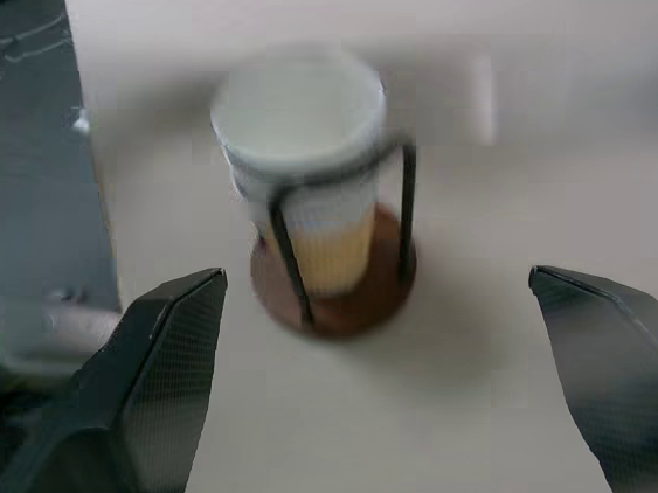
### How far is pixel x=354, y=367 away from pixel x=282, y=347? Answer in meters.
0.043 m

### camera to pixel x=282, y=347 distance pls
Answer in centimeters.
26.6 cm

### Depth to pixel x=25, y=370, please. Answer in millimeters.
387 mm

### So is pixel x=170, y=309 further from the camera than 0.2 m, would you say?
no

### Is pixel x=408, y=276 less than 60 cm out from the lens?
yes

